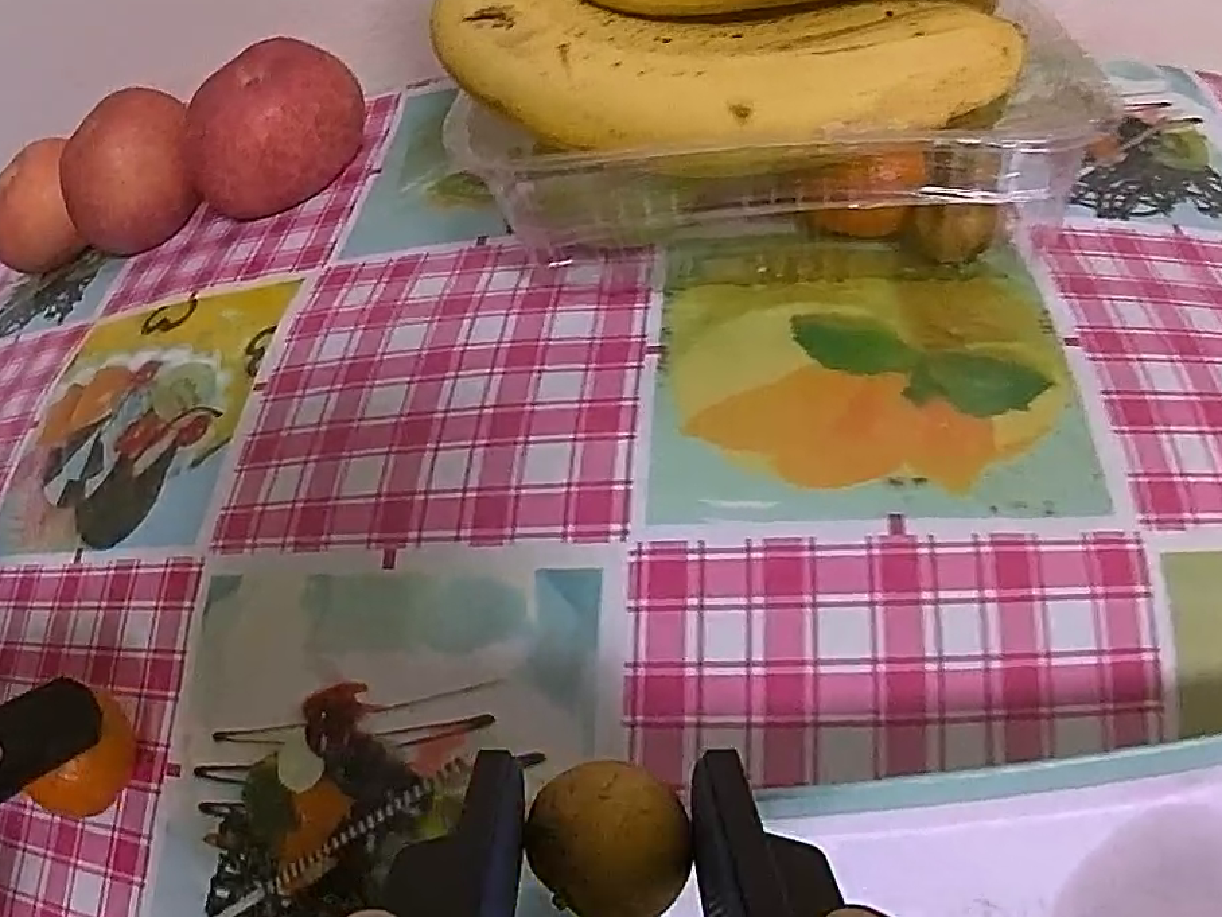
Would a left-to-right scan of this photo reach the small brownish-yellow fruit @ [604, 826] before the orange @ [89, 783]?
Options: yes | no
no
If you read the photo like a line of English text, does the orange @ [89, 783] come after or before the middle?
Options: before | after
before
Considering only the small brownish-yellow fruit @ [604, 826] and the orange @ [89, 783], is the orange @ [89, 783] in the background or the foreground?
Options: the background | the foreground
the background
